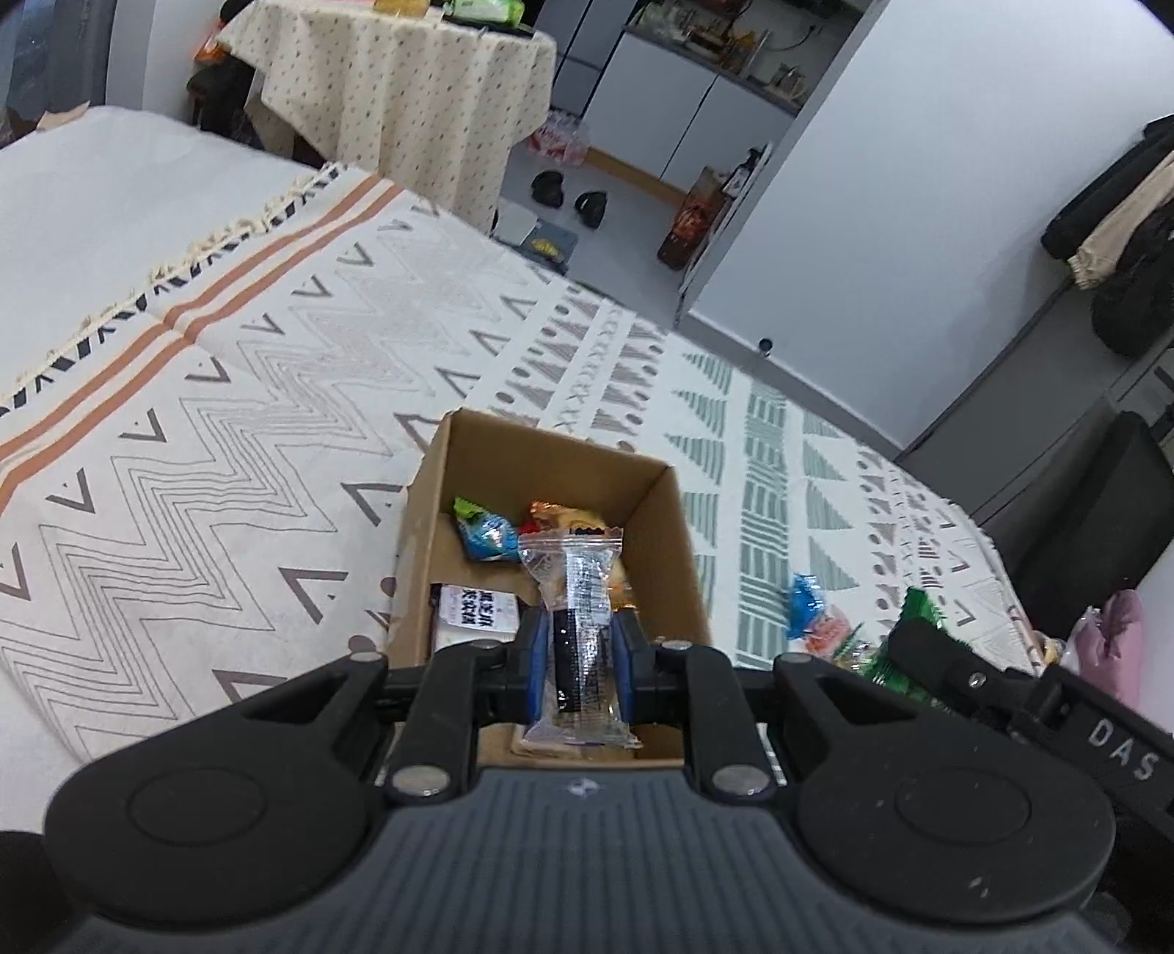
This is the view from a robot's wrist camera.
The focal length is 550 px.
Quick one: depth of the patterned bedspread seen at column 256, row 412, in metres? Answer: It's about 0.371 m away.
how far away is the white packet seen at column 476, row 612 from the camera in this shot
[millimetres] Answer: Somewhere near 308 mm.
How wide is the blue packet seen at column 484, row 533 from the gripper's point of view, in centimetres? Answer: 3.9 cm
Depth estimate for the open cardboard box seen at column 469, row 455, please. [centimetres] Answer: It's roughly 33.9 cm from the lens.
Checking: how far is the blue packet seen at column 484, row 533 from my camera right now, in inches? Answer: Close to 13.5 in.
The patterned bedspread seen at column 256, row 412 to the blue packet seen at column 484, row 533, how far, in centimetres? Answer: Best guess: 21.3 cm.
